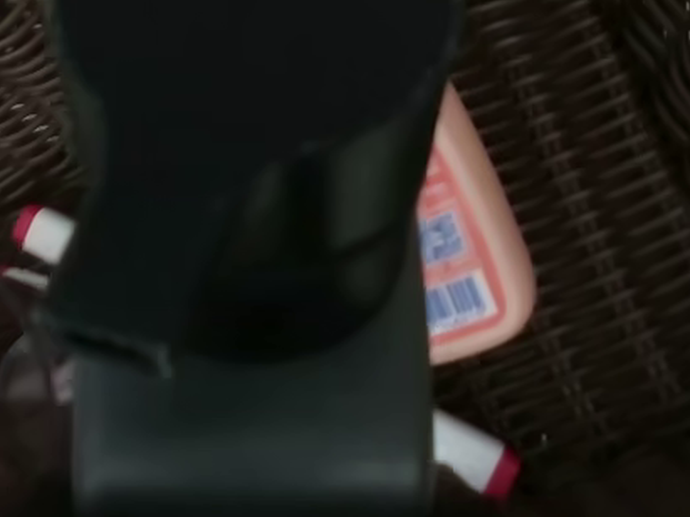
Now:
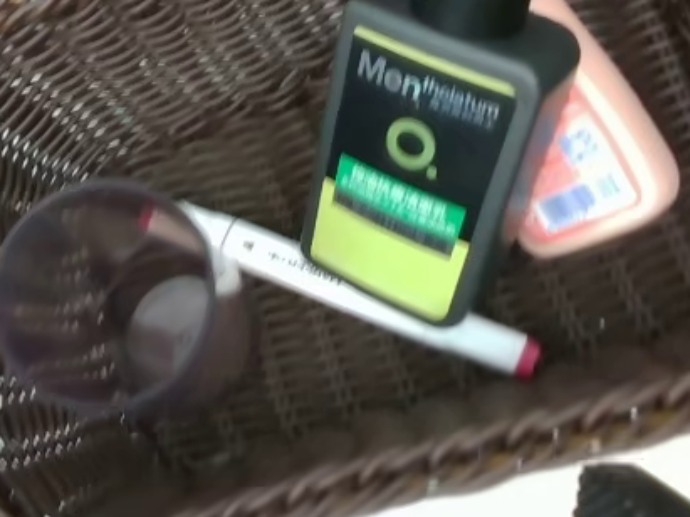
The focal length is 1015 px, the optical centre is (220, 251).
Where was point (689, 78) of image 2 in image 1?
[641, 105]
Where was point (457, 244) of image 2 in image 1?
hidden
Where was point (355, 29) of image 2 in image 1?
hidden
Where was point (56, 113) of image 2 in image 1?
out of view
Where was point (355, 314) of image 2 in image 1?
hidden
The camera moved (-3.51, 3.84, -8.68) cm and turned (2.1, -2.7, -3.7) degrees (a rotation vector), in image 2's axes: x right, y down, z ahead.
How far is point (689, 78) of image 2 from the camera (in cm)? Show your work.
Match in image 1: (641, 105)
Lens distortion: small
Corrected for the turn = (641, 105) rotated by (-2.1, 2.7, 3.7) degrees = (704, 170)
Disparity in y = 170 − 78 = 92 px
Pixels from centre = 170 − 251 = -81 px
Depth = (focal length × move down − pixels from centre × move ahead) ÷ disparity = (1015 × 3.84 − (-81) × (-8.68)) ÷ 92 = (3897.6 − 703.08) ÷ 92 = 3194.52 ÷ 92 = 34.7 cm
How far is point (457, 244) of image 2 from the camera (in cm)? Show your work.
Match in image 1: hidden, so can't triangulate
Estimated depth ≈ 31.7 cm
